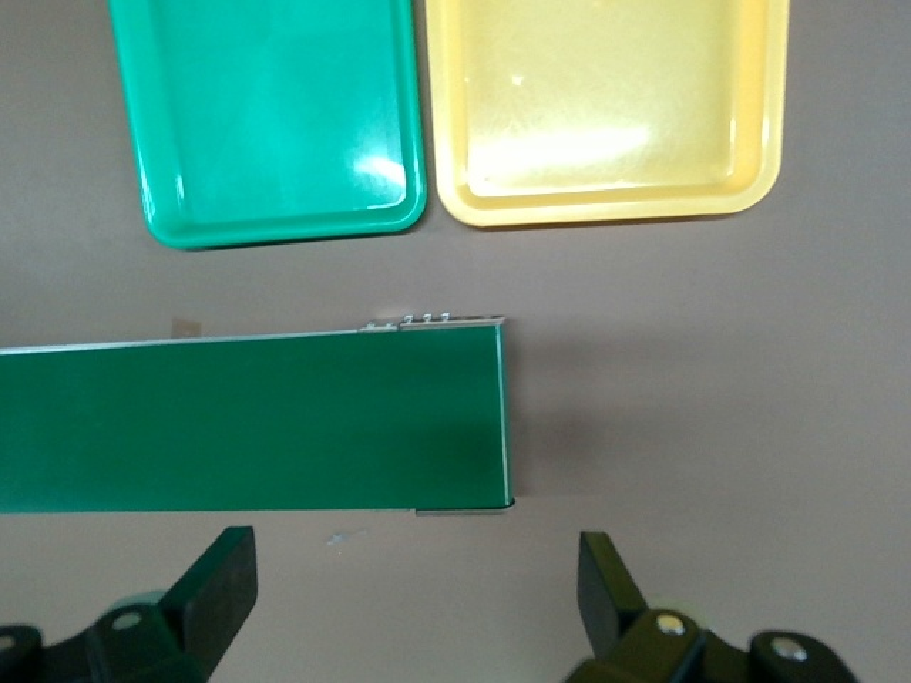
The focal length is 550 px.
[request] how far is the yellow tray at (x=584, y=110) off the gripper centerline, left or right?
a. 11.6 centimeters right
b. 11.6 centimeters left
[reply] a. 11.6 centimeters right
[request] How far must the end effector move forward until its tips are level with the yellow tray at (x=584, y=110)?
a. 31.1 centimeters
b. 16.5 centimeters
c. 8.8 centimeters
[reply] a. 31.1 centimeters
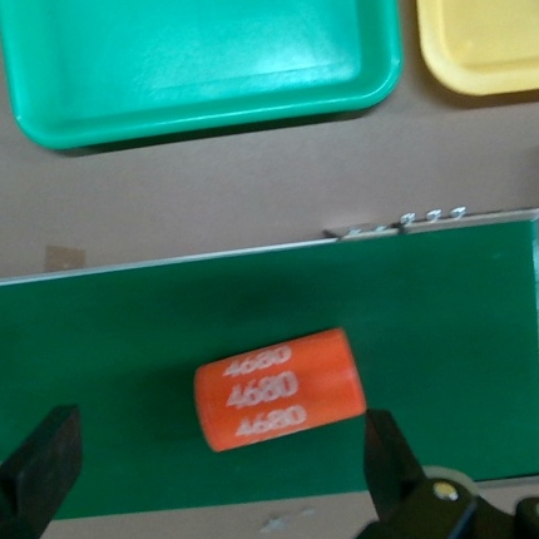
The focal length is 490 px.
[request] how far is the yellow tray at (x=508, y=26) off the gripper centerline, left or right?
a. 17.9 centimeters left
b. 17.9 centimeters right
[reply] b. 17.9 centimeters right
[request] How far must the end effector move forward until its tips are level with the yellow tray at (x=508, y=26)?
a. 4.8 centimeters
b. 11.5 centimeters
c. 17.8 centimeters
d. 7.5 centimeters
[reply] c. 17.8 centimeters
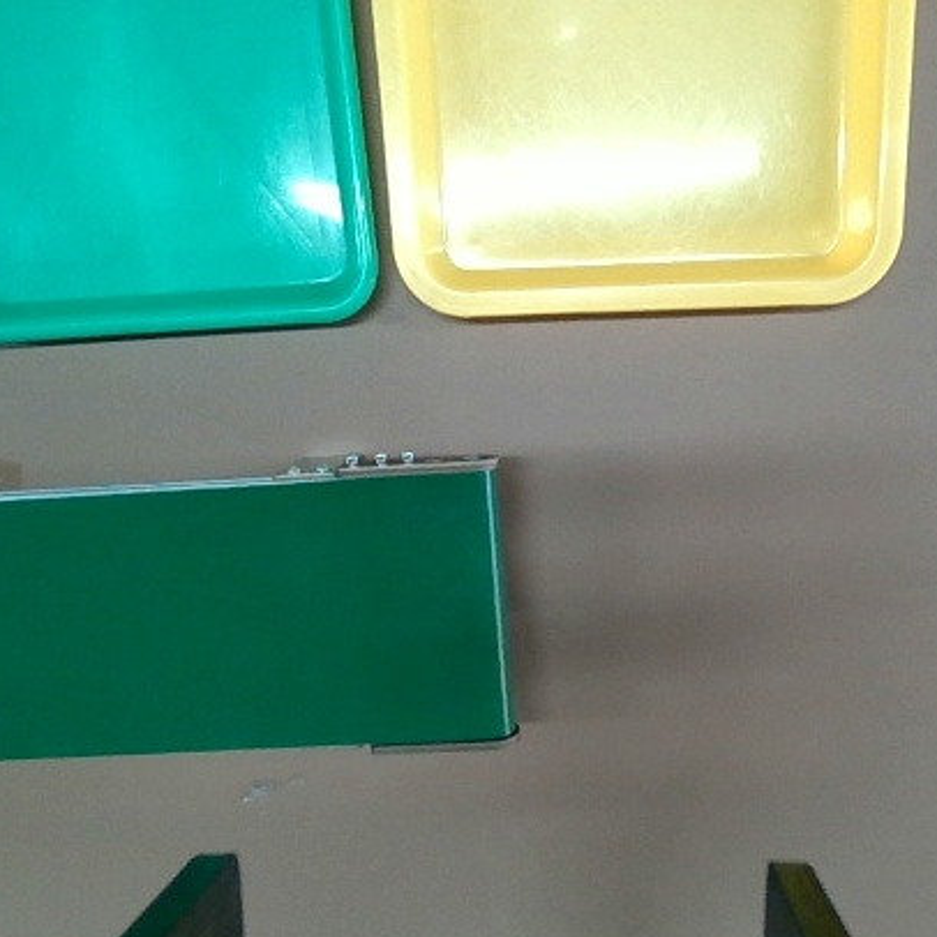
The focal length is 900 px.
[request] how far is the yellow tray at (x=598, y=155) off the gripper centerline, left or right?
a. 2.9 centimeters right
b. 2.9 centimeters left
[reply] a. 2.9 centimeters right
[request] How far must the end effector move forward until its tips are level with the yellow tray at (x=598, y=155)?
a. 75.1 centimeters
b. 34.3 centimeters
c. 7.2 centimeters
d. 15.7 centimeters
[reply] b. 34.3 centimeters
